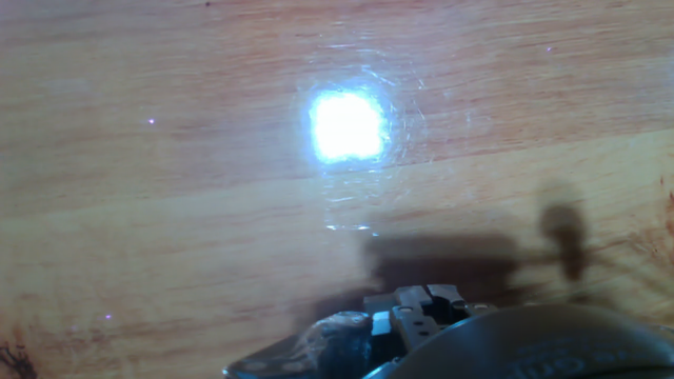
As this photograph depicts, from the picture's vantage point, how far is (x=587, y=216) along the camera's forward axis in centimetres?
30.7

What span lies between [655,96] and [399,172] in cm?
16.8

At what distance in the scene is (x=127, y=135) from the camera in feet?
1.048

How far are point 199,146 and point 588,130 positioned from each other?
0.252 m

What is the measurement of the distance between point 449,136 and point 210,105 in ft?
0.520

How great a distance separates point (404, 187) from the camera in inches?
12.29

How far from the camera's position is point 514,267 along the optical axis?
31.0 cm

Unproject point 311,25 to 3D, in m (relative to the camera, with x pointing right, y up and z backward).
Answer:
(-0.021, 0.109, -0.312)

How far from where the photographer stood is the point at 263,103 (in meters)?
0.315

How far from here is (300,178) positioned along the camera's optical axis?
1.034ft

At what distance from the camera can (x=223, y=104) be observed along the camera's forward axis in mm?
316

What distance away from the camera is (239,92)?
31.5cm

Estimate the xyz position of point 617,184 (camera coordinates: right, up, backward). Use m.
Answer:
(0.175, 0.005, -0.306)

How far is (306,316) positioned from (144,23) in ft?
0.727

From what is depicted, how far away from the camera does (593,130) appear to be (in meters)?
0.305

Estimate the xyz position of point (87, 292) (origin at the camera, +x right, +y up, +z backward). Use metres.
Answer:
(-0.173, -0.067, -0.324)

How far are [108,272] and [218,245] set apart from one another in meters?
0.077

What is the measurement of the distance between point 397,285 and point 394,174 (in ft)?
0.241
